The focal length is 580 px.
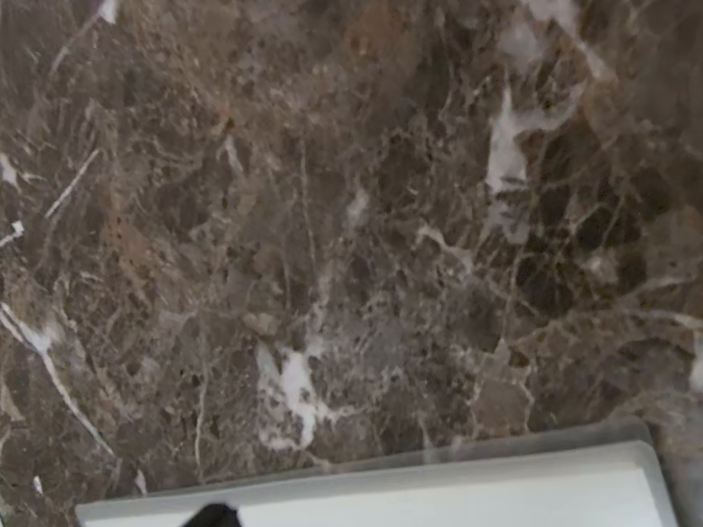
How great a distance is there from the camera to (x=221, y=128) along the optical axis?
164 mm

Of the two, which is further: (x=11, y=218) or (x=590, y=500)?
(x=11, y=218)

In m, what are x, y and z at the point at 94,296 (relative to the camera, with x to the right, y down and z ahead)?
(-0.079, 0.008, 0.217)

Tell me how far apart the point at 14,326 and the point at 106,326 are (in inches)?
2.18

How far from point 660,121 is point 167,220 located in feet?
0.460

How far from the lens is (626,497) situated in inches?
4.70

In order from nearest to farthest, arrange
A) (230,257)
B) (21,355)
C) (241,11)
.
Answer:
(241,11) < (230,257) < (21,355)

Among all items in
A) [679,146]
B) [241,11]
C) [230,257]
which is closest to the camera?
[679,146]

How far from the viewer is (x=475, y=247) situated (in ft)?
0.414

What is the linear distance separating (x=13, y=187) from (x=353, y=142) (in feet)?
0.468

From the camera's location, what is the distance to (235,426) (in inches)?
7.54

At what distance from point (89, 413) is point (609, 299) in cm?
19.2

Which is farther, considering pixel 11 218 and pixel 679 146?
pixel 11 218

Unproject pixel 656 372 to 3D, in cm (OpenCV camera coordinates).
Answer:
(6.1, 2.1, 10.8)

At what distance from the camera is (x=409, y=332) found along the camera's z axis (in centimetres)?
14.3

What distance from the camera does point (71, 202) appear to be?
0.693 ft

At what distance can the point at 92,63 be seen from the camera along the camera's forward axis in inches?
7.40

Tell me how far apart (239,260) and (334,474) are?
0.061 metres

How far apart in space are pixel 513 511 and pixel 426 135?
0.277ft

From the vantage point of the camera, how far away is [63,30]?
0.192 m

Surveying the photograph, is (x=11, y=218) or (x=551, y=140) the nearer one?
(x=551, y=140)

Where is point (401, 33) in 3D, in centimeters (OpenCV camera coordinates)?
(1.1, -4.7, 12.4)

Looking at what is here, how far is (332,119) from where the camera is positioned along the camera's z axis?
141 mm
